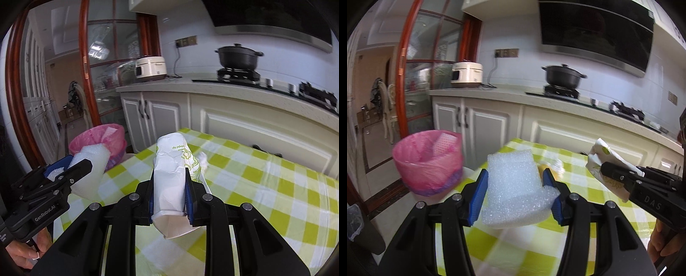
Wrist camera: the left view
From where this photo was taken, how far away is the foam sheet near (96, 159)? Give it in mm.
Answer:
158 mm
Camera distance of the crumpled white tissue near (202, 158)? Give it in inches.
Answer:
12.6 in
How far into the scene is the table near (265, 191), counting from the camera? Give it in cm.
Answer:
23.8 cm
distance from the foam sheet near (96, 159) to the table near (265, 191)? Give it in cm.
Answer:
35.4 cm
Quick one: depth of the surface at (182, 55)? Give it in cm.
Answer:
105.0 cm
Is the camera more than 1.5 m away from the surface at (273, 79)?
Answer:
no
